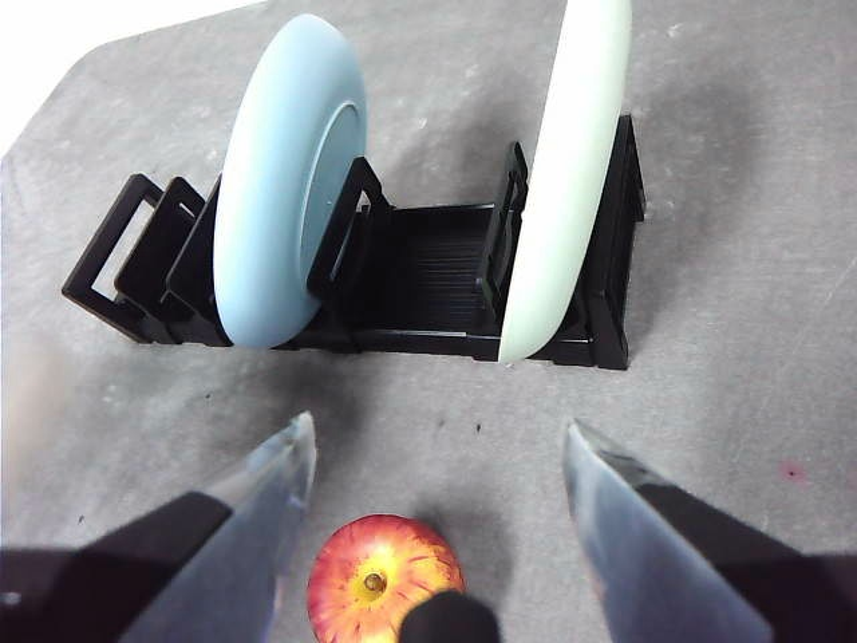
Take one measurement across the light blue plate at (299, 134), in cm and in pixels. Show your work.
Actual span ≈ 18.1 cm
Opposite edges: (239, 344), (331, 26)
Span in the image = √((331 − 239)² + (344 − 26)²) = 331 px
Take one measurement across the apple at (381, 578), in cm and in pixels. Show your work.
Actual span ≈ 7.1 cm
Opposite edges: (309, 578), (462, 578)
Span in the image = 462 − 309 = 153 px
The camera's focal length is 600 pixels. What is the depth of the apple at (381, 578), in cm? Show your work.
Distance = focal length × actual span / span in the image = 600 × 7.1 / 153 = 27.8 cm
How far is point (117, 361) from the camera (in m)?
0.51
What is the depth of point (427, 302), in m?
0.41
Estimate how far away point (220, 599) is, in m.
0.09
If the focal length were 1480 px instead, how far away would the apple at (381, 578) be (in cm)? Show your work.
Distance = focal length × actual span / span in the image = 1480 × 7.1 / 153 = 68.7 cm
